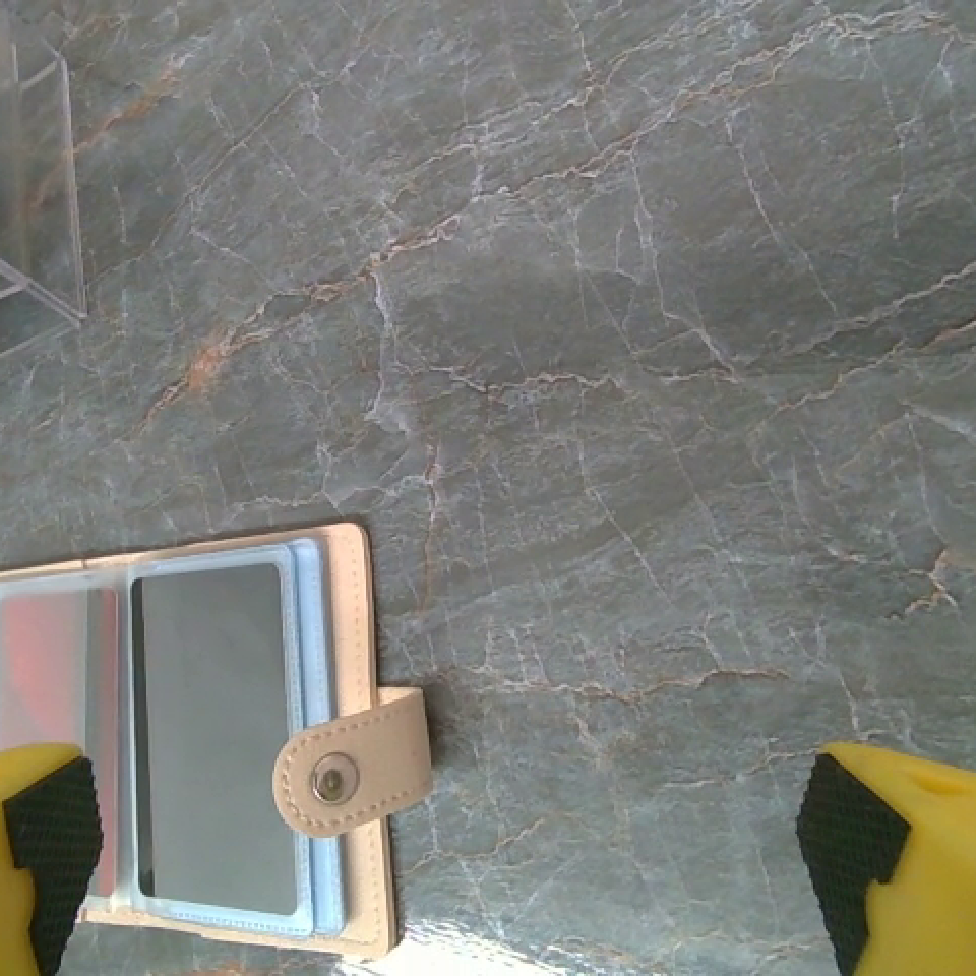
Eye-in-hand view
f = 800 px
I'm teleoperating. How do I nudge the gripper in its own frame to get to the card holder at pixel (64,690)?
11.3 centimetres left; 8.5 centimetres down; 11.4 centimetres forward
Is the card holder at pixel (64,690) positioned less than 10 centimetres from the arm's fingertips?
no
